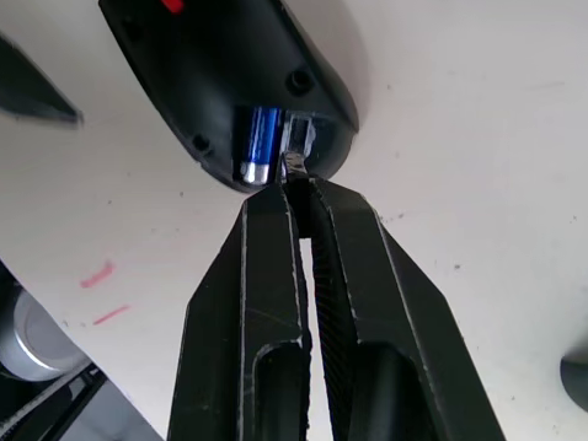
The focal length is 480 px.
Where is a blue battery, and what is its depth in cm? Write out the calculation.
Position in the image: (258, 151)
Edges: (252, 184), (267, 108)
Apparent size = √((267 - 252)² + (184 - 108)²) = 77 px
Actual size ≈ 2.8 cm
Depth = focal length × actual size / apparent size = 480 × 2.8 / 77 = 17.5 cm
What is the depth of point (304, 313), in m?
0.06
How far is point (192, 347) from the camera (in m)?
0.06
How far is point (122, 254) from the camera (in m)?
0.22
